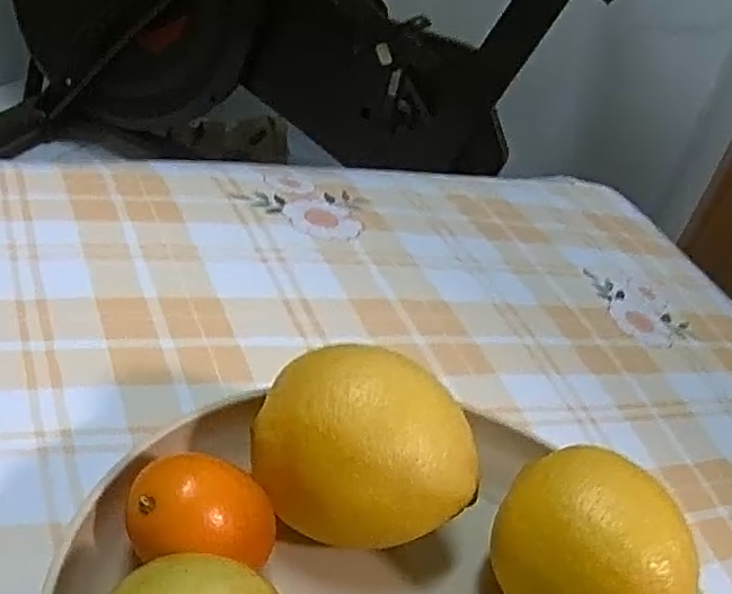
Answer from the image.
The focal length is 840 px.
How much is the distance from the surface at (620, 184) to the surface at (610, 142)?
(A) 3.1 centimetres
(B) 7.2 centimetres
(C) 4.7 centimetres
B
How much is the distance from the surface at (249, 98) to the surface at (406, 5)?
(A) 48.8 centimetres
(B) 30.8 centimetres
B
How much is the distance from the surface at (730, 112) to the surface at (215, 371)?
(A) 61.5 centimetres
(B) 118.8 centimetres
B
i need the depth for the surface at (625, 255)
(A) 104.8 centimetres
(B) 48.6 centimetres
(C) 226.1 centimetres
B
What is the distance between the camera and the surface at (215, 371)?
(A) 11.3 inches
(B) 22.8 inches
A
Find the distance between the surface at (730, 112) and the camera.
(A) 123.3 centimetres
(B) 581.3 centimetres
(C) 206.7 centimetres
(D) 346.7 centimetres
A
